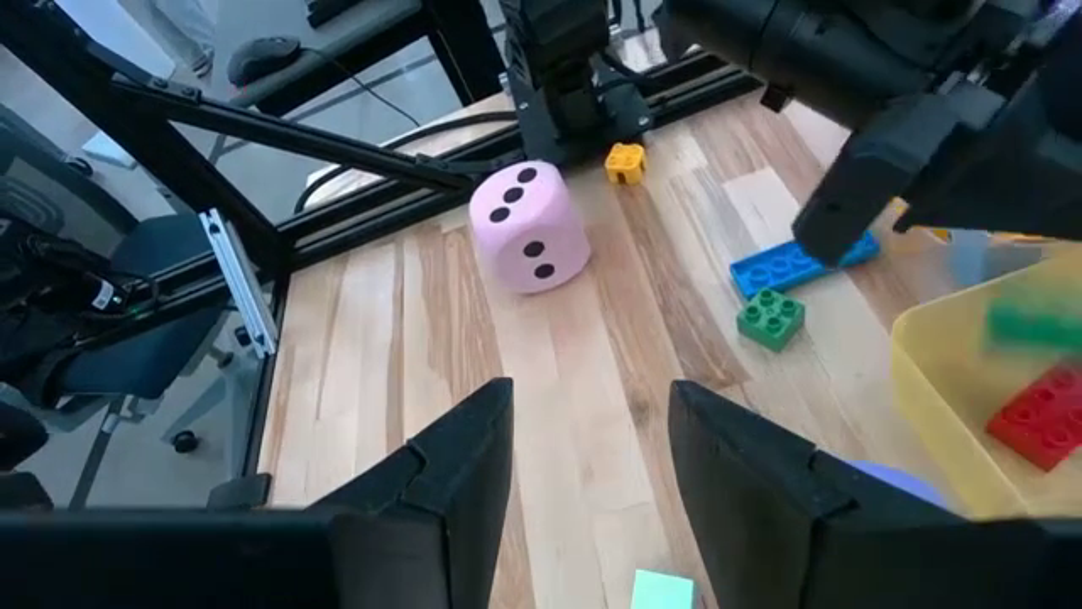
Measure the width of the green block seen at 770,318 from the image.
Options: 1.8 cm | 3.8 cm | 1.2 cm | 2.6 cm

3.8 cm

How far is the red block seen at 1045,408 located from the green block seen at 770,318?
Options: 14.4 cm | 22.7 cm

14.4 cm

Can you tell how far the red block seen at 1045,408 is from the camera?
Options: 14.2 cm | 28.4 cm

28.4 cm

